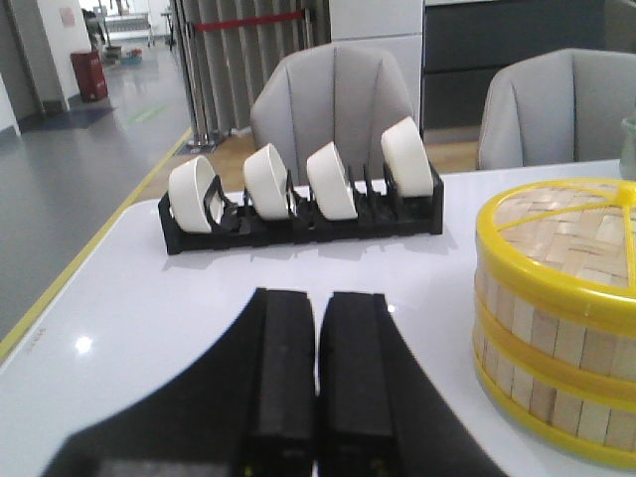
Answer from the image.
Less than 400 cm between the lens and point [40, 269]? Yep.
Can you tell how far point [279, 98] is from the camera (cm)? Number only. 144.3
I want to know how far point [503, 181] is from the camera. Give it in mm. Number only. 860
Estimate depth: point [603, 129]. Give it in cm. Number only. 101.0
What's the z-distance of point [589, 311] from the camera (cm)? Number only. 32.4
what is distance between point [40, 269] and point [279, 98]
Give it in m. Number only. 1.664
